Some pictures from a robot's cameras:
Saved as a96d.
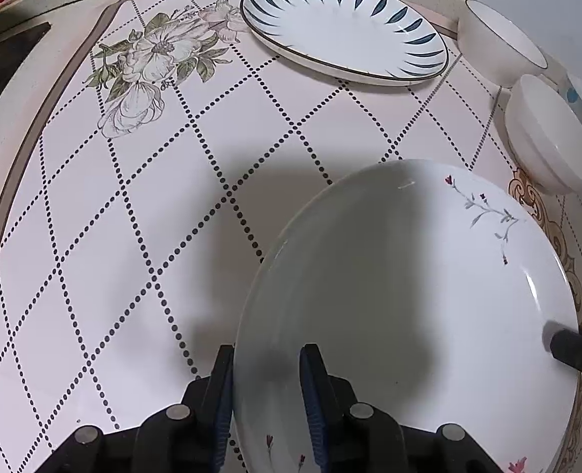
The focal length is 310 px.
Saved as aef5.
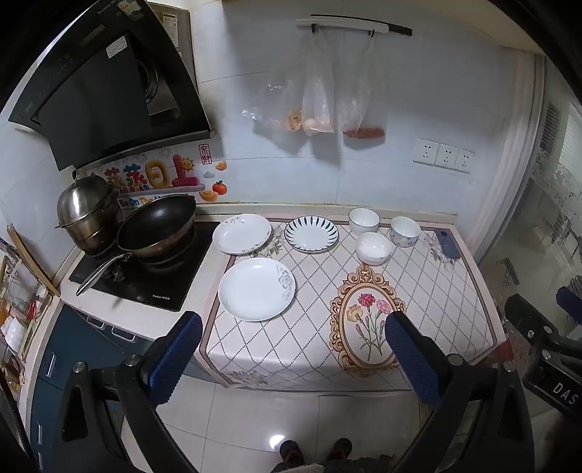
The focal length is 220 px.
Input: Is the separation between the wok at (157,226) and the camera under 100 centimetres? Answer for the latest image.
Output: yes
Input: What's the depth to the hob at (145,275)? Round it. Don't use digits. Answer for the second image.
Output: sixty-five centimetres
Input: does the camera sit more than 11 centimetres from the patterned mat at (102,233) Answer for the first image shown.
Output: yes
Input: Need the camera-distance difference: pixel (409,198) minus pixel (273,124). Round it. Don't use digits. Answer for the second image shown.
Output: twenty centimetres
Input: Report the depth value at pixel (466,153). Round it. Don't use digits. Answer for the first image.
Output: twenty-two centimetres
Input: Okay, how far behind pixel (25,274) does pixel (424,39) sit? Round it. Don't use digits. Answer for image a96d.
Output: ten centimetres
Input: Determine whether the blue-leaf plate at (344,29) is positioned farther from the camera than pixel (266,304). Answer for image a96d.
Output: yes
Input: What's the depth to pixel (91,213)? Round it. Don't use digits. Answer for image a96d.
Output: seventeen centimetres
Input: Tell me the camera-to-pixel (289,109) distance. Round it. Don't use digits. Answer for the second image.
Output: fifty-four centimetres
